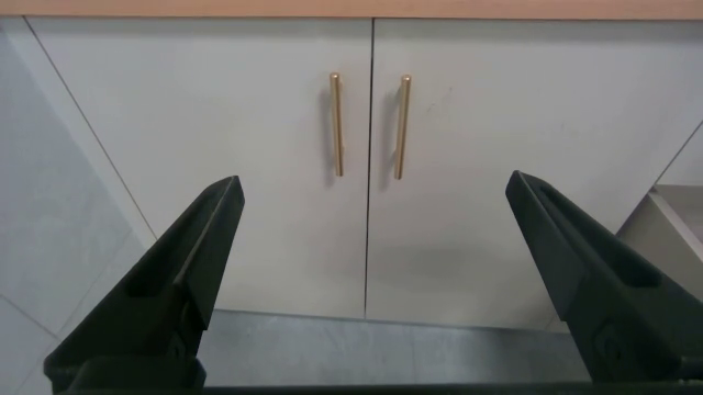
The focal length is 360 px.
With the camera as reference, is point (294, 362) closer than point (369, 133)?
No

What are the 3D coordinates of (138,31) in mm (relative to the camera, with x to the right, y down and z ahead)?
(-222, -179, 375)

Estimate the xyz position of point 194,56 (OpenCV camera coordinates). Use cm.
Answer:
(-16.9, -15.8, 39.1)

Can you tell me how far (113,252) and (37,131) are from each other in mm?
223

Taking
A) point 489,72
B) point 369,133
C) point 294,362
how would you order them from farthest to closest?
point 294,362 > point 369,133 > point 489,72

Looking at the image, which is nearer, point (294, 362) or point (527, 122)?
point (527, 122)

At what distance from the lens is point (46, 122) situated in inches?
17.82

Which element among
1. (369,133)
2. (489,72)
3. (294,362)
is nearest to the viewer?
(489,72)

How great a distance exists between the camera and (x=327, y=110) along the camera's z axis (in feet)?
1.405

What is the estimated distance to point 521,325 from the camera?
0.772 meters

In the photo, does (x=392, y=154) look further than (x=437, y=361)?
No

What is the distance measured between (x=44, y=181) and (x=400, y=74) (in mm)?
464

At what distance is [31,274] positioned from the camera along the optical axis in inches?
17.67

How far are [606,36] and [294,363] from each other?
802 mm

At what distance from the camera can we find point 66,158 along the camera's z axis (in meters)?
0.485

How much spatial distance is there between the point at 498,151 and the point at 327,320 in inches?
23.58

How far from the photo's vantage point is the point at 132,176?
0.531 metres

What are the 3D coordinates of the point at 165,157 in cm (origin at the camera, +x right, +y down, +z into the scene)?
(-25.7, -6.1, 49.9)

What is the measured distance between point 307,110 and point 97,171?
34.8 centimetres

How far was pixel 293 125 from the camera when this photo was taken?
44.6cm

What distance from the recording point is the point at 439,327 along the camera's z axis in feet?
2.843

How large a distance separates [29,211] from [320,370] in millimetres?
614

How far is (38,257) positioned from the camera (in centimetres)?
45.7
